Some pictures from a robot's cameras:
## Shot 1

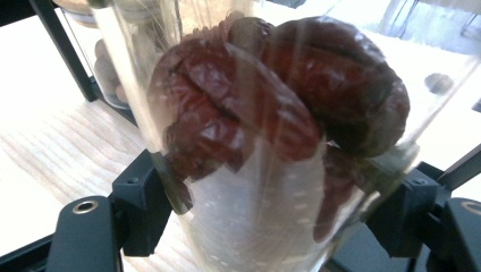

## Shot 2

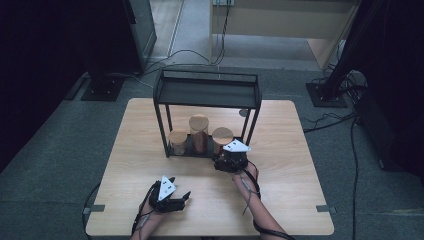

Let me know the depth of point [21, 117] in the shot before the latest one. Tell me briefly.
Roughly 213mm.
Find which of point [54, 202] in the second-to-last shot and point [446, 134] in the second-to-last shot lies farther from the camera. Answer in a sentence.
Point [446, 134] in the second-to-last shot is deeper.
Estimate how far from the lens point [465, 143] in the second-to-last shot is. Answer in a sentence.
I'd estimate 207mm.
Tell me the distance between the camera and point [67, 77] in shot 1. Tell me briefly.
Somewhere near 253mm.
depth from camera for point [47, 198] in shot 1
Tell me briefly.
About 165mm.
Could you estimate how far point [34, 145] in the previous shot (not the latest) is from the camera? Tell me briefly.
Close to 194mm.
